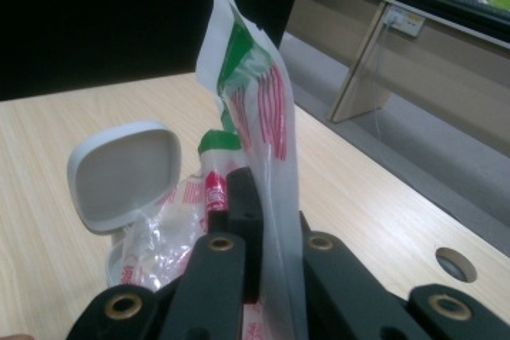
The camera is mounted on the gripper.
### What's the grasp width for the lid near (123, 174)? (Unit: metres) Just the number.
0.075

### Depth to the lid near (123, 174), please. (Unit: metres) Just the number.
0.197

